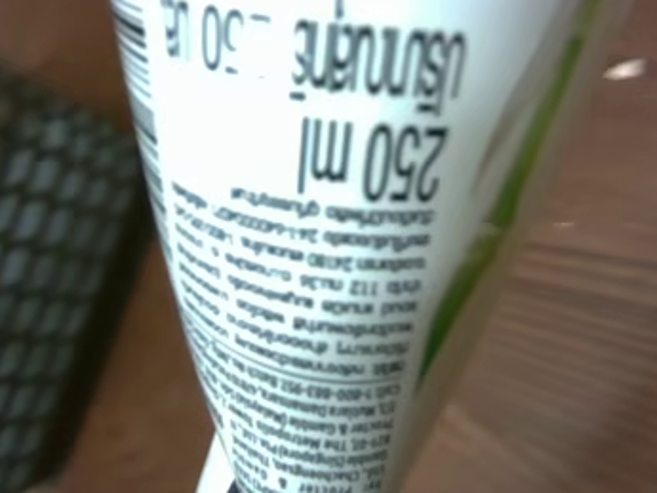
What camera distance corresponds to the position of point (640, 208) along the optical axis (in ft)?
1.053

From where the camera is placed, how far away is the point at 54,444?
0.531m

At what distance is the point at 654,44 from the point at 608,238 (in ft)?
0.355

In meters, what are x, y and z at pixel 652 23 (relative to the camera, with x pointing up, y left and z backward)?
(0.120, -0.175, -0.338)

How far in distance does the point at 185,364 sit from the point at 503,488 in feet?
0.881

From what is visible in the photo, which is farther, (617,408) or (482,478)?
(482,478)

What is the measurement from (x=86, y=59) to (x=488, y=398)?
23.39 inches

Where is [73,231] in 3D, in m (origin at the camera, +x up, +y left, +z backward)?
(0.012, 0.198, -0.474)

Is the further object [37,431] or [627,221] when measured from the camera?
[37,431]

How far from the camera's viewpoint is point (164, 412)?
49.5 cm

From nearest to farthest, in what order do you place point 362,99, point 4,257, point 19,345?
point 362,99 < point 4,257 < point 19,345

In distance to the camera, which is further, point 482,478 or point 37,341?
point 37,341

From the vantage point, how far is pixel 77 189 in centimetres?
46.6

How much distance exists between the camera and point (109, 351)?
0.553 meters

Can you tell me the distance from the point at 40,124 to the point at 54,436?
0.271 metres

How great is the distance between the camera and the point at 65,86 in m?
0.718

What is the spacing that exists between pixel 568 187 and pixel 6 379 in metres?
0.423

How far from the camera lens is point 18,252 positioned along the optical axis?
442mm

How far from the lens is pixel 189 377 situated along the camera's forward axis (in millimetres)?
488

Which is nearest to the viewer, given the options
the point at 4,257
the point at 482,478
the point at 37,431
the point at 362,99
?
the point at 362,99

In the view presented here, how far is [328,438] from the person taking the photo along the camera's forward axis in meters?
0.061

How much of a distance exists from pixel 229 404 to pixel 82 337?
495 millimetres

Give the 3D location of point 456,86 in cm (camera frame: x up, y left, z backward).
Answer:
(1.3, -1.0, -4.9)
